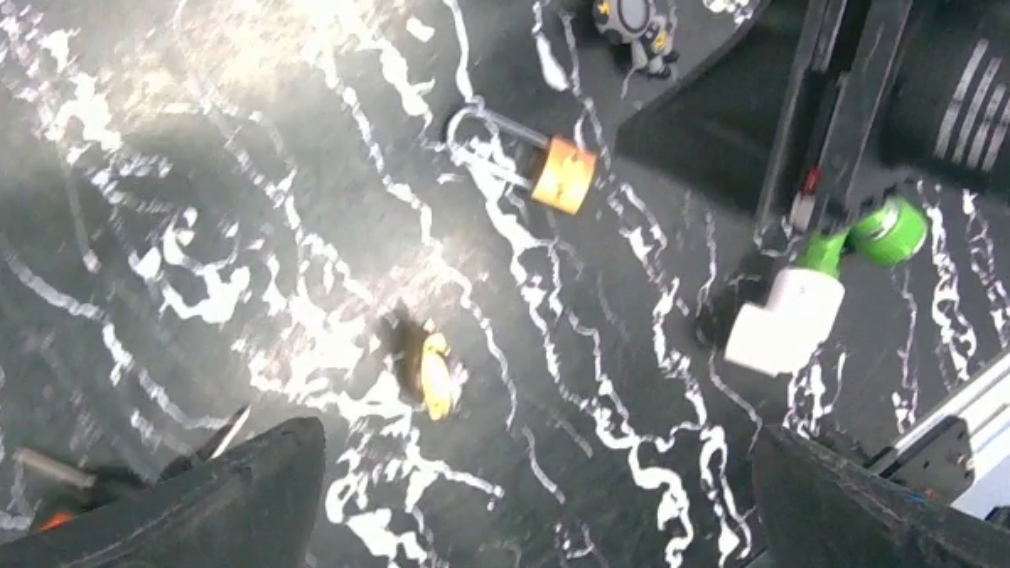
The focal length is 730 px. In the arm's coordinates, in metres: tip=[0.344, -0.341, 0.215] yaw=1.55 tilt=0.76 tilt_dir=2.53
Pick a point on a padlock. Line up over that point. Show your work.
Padlock: pixel (567, 171)
Going straight down, the gripper lands at: (330, 286)
Gap right in the image ≈ 0.110 m
Gap up in the image ≈ 0.047 m
Image right, in the arm's axes = (cos(yaw), sin(yaw)) = (cos(1.55), sin(1.55)) = (0.021, 1.000)
Image up, in the arm's axes = (-sin(yaw), cos(yaw)) = (-1.000, 0.021)
Move = gap right * image right + gap up * image up = 0.110 * (0.021, 1.000) + 0.047 * (-1.000, 0.021) = (-0.045, 0.111) m
New position = tip + move = (0.344, -0.341) + (-0.045, 0.111) = (0.299, -0.230) m
Length of the move = sqrt((-0.045)^2 + 0.111^2) = 0.120 m
Already lined up (within 0.02 m)? 0.120 >= 0.02, so no
